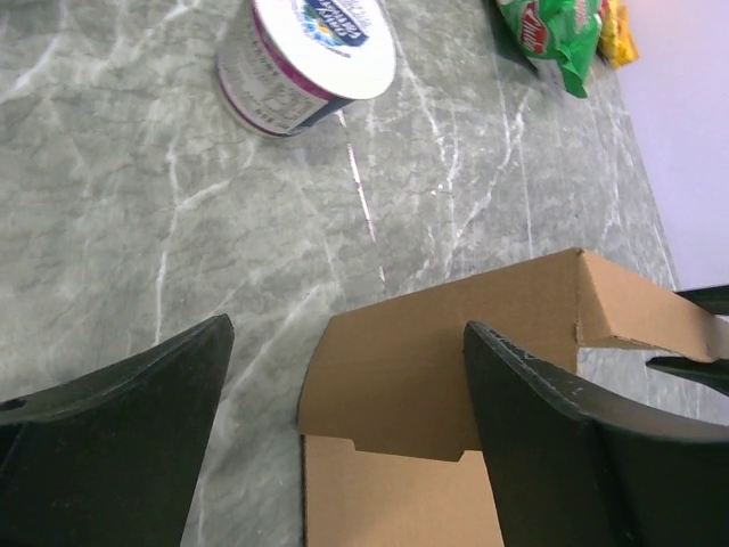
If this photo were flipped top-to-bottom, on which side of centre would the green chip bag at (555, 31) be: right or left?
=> Right
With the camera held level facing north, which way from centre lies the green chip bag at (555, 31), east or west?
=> East
